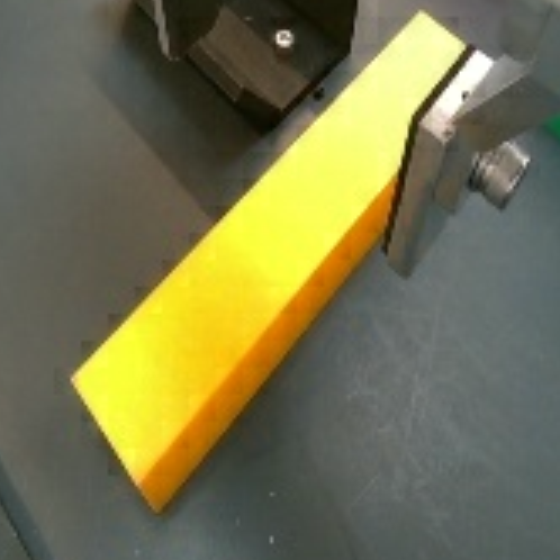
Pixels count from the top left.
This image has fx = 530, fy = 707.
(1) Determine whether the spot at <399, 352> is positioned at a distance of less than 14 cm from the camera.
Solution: no
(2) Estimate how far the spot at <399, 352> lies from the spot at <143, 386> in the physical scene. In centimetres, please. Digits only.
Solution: 10.7
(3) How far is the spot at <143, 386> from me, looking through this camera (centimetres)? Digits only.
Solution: 17.8
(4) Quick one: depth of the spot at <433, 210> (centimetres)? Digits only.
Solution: 12.6
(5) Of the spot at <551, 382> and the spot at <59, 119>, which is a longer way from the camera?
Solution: spot at <59, 119>
